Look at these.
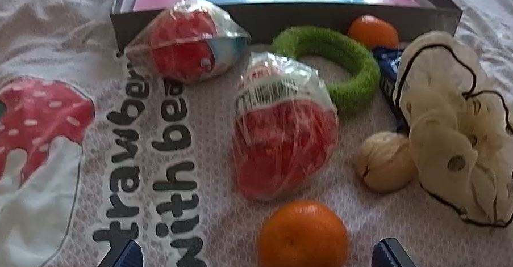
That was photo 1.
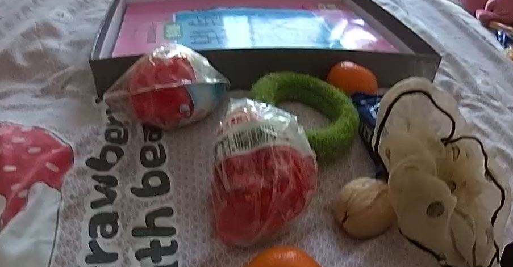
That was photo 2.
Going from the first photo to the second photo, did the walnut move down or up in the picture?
Down.
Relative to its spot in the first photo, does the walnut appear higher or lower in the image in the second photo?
Lower.
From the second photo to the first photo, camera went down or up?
Down.
